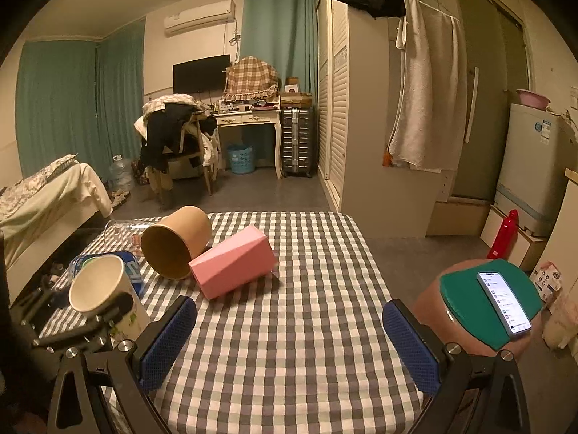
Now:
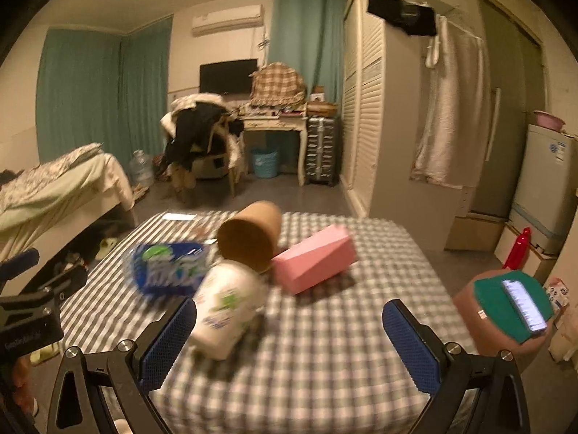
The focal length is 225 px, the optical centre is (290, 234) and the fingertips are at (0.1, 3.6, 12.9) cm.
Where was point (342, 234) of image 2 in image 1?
[258, 234]
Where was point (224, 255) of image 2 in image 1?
[149, 262]
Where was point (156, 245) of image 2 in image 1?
[93, 256]
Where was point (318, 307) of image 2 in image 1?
[229, 314]
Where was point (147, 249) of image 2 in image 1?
[85, 261]
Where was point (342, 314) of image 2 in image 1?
[250, 322]
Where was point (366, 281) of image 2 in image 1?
[291, 284]
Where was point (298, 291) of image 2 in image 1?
[212, 297]
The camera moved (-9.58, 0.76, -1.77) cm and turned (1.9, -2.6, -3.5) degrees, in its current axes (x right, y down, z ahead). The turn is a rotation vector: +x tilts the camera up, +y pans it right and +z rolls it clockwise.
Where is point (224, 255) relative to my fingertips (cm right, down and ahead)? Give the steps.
Same point in image 1: (149, 262)
Lens distortion: too large to triangulate
Depth by eye ≈ 29.9 cm
Right of the camera ≈ -9.2 cm
Down from the camera ≈ 3.0 cm
From the fingertips = (right, down, depth) - fingertips = (-9.2, 3.0, 29.9) - (0.1, 3.6, 12.9) = (-9.3, -0.6, 17.0) cm
Is that point where the fingertips would close? no
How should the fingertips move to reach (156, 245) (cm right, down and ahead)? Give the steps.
Same point in image 1: (93, 256)
Lens distortion: too large to triangulate
Depth by eye ≈ 24.3 cm
Right of the camera ≈ -16.7 cm
Down from the camera ≈ 1.5 cm
From the fingertips = (right, down, depth) - fingertips = (-16.7, 1.5, 24.3) - (0.1, 3.6, 12.9) = (-16.8, -2.1, 11.4) cm
Is that point where the fingertips would close? no
